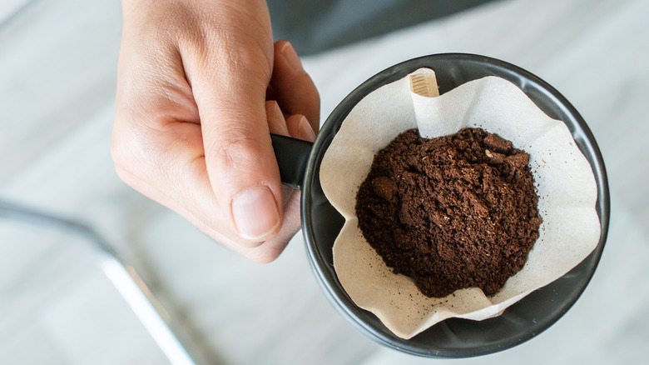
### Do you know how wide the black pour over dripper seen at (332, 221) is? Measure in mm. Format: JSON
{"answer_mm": 112}

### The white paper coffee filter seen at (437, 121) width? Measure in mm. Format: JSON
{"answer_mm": 96}

